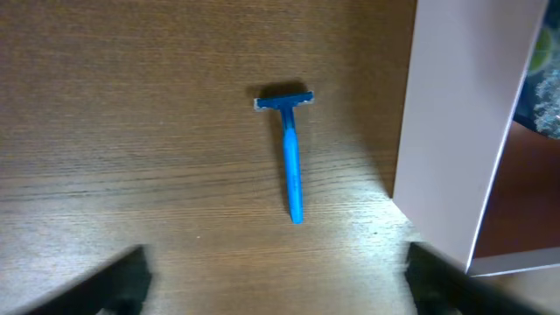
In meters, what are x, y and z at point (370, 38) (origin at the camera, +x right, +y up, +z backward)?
(0.065, 0.086, -0.204)

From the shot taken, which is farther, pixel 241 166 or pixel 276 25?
pixel 241 166

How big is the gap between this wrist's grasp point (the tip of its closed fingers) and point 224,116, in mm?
140

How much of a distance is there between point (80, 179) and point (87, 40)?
0.104m

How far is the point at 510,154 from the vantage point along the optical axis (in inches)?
10.25

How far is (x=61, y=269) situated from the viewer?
0.247m

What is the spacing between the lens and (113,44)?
184mm

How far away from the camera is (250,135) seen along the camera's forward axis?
221 millimetres

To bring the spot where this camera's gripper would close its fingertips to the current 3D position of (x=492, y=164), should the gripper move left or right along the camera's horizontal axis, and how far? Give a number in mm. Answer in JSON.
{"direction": "right", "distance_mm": 109}

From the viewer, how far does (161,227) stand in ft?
0.799

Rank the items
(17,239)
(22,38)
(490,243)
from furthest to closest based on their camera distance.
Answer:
(17,239) → (490,243) → (22,38)

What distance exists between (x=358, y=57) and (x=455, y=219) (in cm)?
12.8

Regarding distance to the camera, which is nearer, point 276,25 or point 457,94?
point 457,94

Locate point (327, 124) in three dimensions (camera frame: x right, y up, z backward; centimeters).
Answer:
(3.7, 2.7, -22.6)

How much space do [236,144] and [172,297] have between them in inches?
6.76

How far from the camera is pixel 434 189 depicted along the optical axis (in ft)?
0.642

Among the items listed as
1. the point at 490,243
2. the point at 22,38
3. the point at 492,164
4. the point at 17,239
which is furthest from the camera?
the point at 17,239

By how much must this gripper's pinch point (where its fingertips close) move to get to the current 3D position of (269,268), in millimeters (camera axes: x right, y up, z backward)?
(-10, -74, -182)

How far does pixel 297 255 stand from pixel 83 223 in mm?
189

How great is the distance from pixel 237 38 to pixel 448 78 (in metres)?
0.136

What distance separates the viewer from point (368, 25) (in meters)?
0.200

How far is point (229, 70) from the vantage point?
20.0cm

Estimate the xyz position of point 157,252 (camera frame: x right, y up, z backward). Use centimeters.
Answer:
(-11.0, -8.4, -25.3)

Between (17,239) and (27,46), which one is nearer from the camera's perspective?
(27,46)

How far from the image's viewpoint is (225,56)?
0.196 m

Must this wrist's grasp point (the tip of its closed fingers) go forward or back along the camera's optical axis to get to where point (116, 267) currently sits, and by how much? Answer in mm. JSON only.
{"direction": "back", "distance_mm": 20}

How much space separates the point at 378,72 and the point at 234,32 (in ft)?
0.358
